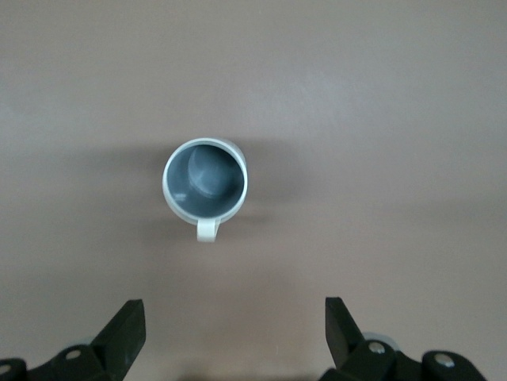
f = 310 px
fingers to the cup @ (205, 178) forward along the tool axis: 9 in
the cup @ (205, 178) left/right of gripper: left
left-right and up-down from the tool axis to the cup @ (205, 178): left: 2 in, up: 2 in
